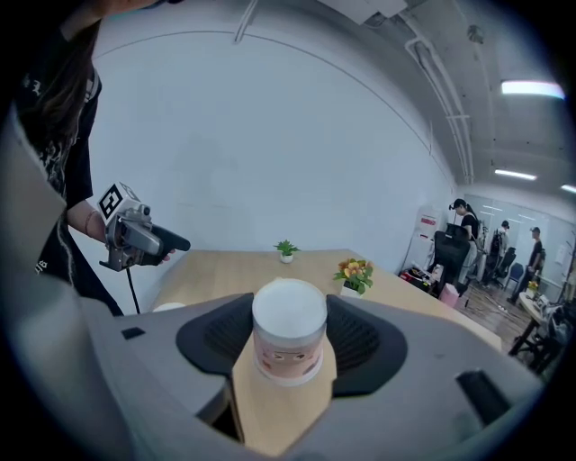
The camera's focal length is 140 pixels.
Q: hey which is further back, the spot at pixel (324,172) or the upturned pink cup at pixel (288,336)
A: the spot at pixel (324,172)
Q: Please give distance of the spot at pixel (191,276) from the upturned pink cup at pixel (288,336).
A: 19.4 inches
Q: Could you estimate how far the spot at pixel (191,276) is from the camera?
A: 16.0 inches
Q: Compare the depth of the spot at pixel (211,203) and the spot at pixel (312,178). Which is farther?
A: the spot at pixel (312,178)
